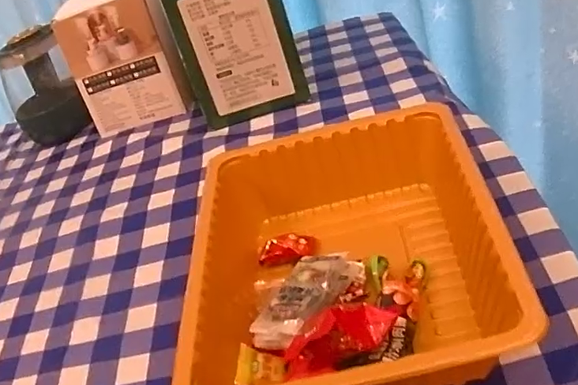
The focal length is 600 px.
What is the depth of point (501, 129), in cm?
102.9
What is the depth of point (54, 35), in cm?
72.9
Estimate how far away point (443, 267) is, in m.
0.445
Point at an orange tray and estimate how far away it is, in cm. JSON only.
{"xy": [394, 185], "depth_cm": 52.5}
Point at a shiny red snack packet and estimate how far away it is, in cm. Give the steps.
Location: (284, 248)
Opposite edges: (260, 252), (316, 244)
Span in the image = sqrt((316 - 260)^2 + (252 - 244)^2) = 57 px
Actual span: about 4.6 cm
Distance = focal length * actual span / span in the image = 600 * 4.6 / 57 = 48.4 cm
